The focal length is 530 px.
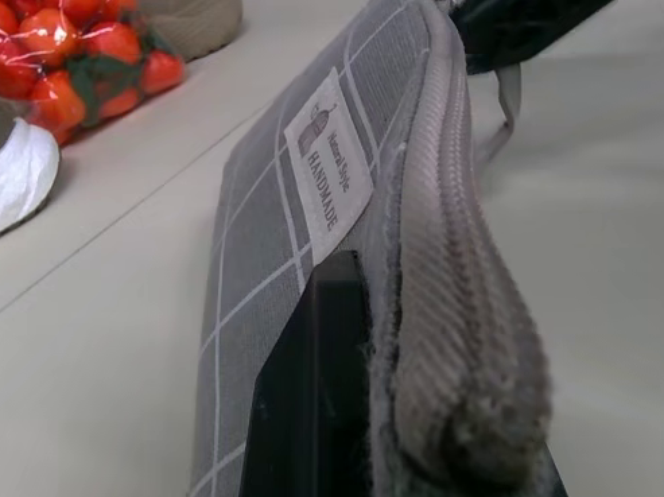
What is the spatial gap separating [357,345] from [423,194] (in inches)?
0.83

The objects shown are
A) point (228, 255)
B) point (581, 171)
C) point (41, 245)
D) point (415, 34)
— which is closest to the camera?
point (415, 34)

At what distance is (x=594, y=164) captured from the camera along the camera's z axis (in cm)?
19.0

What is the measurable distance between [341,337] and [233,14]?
487 mm

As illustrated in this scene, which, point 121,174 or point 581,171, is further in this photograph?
point 121,174

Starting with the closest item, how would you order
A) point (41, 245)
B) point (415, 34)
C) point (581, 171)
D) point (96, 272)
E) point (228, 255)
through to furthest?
point (415, 34) → point (228, 255) → point (581, 171) → point (96, 272) → point (41, 245)

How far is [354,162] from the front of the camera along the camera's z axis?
0.406 ft

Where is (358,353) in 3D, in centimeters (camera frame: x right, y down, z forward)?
(0.3, 1.3, 6.7)

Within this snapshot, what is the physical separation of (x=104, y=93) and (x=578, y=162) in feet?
1.12

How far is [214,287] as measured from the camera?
0.530 feet

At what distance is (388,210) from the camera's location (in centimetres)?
7.4

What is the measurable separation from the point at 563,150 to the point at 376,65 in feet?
0.34

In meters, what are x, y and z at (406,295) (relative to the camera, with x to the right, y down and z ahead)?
(0.009, 0.005, 0.063)

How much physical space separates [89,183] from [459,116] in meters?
0.31

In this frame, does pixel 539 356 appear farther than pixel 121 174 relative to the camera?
No

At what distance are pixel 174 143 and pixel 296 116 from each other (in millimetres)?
214

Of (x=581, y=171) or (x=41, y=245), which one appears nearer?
(x=581, y=171)

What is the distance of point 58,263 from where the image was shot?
27.0 centimetres

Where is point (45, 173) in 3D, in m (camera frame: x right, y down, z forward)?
(-0.181, -0.048, 0.327)

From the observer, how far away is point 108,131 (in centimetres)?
40.5

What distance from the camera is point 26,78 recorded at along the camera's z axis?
1.195 ft

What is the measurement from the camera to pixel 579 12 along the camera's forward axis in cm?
14.1

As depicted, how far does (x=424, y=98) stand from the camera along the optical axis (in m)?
0.09
